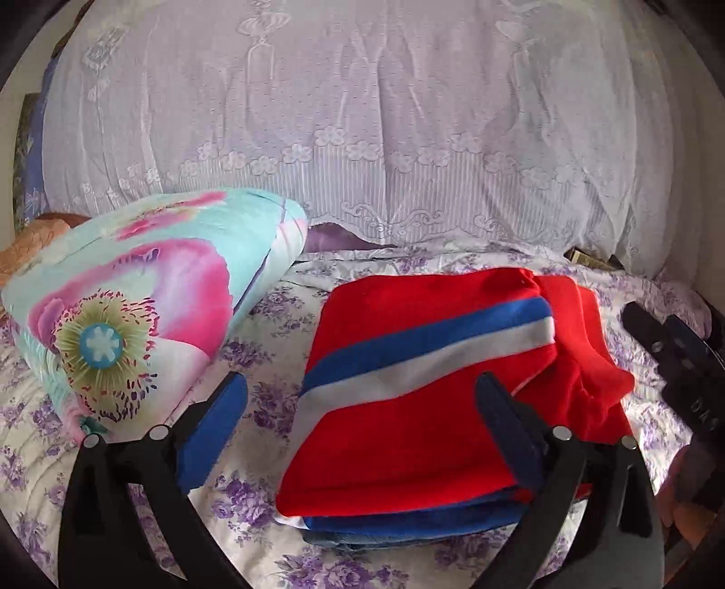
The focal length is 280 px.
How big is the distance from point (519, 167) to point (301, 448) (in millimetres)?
456

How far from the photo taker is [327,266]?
17.77 inches

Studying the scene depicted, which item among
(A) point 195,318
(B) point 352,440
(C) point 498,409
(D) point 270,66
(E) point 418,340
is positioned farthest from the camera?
(D) point 270,66

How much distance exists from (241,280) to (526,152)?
0.444 meters

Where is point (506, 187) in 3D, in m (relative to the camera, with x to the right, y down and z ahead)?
(0.230, -0.173, 0.372)

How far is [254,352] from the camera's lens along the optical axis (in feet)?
0.925

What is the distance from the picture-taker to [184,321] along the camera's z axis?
7.63 inches

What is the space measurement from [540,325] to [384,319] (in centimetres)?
10.2

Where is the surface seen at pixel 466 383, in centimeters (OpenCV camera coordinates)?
(5.6, 4.5, 13.4)

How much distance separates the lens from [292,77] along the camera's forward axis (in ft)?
1.122

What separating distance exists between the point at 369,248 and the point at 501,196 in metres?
0.240

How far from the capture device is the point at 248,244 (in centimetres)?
30.2

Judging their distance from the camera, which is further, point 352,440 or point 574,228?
point 574,228

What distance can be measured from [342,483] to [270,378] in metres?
0.170

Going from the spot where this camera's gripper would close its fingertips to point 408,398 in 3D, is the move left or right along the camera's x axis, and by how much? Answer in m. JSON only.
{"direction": "right", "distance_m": 0.025}

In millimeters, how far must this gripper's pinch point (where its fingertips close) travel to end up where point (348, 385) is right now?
20

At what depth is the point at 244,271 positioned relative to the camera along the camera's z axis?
285 mm

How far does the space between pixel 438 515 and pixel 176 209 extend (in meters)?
0.431

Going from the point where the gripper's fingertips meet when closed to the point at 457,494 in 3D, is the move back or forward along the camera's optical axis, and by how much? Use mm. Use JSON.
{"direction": "back", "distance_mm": 34}

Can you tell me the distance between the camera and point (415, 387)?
13.9cm

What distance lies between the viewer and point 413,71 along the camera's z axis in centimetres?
32.7

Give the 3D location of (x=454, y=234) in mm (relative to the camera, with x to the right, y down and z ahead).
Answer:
(152, -103, 428)

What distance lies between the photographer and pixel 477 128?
0.348 meters

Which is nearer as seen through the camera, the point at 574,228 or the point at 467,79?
the point at 467,79

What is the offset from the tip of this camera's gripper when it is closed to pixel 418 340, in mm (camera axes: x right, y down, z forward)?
(33, -11, 24)

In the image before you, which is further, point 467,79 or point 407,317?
point 467,79

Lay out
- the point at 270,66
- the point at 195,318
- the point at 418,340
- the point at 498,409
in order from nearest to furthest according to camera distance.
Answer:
the point at 498,409
the point at 418,340
the point at 195,318
the point at 270,66
